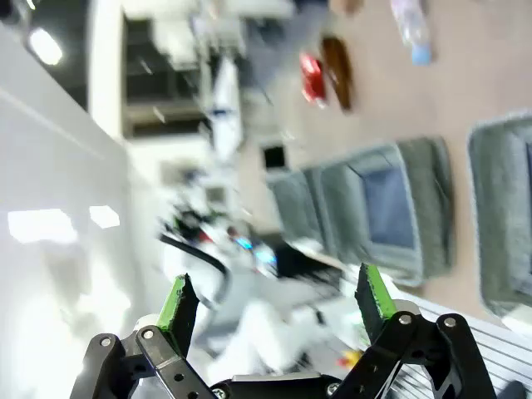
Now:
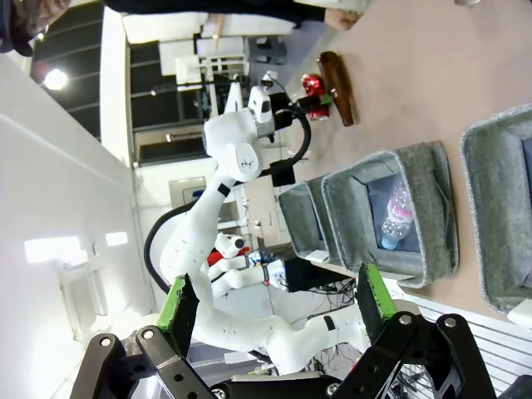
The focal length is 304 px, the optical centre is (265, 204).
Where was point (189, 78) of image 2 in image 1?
[184, 58]
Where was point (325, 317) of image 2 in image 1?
[313, 306]
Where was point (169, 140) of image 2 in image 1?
[161, 119]
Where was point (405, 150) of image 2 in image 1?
[407, 143]
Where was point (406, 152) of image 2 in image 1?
[408, 146]
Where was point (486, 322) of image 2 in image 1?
[479, 325]
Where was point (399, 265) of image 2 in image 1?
[393, 261]
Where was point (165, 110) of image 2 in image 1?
[158, 88]
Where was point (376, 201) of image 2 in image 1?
[372, 194]
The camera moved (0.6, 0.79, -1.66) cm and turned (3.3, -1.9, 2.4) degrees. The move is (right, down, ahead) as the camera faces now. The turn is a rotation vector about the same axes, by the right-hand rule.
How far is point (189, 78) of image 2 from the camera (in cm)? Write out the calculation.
In image 1: (184, 58)
Lens distortion: too large to triangulate
Estimated depth ≈ 473.9 cm
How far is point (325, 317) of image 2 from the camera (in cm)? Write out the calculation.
In image 1: (313, 306)
Lens distortion: too large to triangulate
Estimated depth ≈ 90.6 cm
